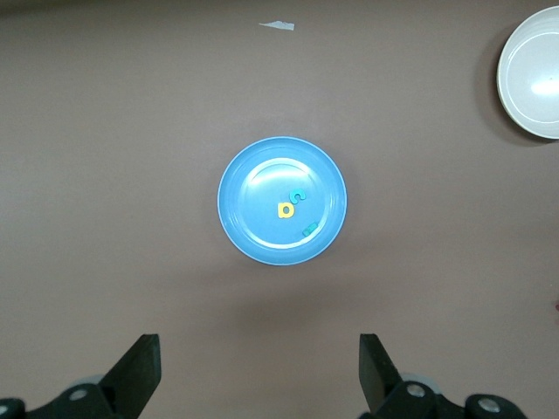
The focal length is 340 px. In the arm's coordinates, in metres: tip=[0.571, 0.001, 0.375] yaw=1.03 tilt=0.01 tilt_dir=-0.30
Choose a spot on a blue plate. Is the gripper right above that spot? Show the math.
Blue plate: at (282, 195)
Going straight down, the gripper lands at: (275, 229)
Offset right in the picture ≈ 0.012 m
Offset up in the picture ≈ 0.052 m
Picture right, in the arm's axes = (cos(yaw), sin(yaw)) = (cos(1.03), sin(1.03)) = (0.515, 0.857)
Picture up, in the arm's axes = (-sin(yaw), cos(yaw)) = (-0.857, 0.515)
Move = offset right × picture right + offset up × picture up = 0.012 × (0.515, 0.857) + 0.052 × (-0.857, 0.515) = (-0.038, 0.037) m
Target = tip + move = (0.571, 0.001) + (-0.038, 0.037) = (0.533, 0.038) m
Distance to move = √((-0.038)² + 0.037²) = 0.053 m
Lined up (within 0.02 m)? 0.053 ≥ 0.02, so no
